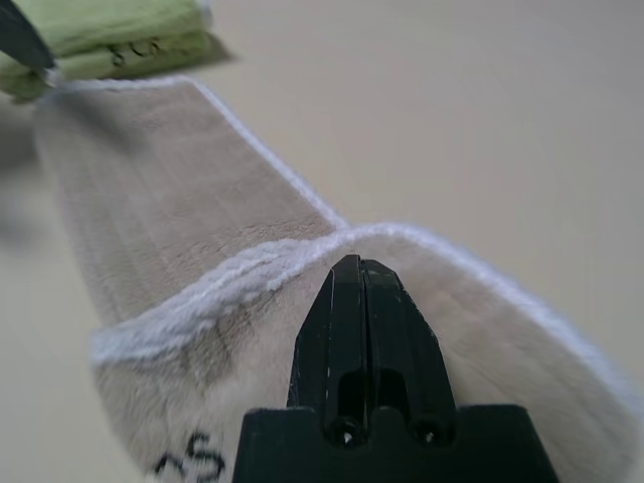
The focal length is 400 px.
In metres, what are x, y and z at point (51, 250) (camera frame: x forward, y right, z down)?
(0.197, -0.135, 0.004)

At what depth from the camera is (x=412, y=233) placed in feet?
0.621

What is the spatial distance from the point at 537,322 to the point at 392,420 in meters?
0.101

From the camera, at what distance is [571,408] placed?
0.125 meters

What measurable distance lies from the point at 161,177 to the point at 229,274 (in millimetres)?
93

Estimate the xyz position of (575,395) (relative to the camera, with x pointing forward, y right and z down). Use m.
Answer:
(0.127, 0.082, 0.049)

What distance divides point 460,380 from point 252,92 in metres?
0.249

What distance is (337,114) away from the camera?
27.8 cm

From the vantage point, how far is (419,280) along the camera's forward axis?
15.9cm

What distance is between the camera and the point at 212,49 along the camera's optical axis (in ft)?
1.132

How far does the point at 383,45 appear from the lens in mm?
354

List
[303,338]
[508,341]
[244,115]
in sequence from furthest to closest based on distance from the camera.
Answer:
[244,115] > [508,341] > [303,338]

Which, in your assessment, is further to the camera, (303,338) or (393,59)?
(393,59)

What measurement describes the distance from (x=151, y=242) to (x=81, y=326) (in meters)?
0.049

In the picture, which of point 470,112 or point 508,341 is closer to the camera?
point 508,341

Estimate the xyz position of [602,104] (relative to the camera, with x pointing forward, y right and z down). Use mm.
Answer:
(292, 210, -103)

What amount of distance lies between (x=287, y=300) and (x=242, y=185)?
0.095 meters

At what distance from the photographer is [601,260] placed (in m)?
0.194

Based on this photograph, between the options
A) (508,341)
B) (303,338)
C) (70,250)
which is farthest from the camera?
(70,250)

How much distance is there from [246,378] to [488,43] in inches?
14.57

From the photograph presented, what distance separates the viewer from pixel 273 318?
0.479ft

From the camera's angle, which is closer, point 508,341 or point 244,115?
point 508,341

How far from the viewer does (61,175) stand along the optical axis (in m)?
0.231
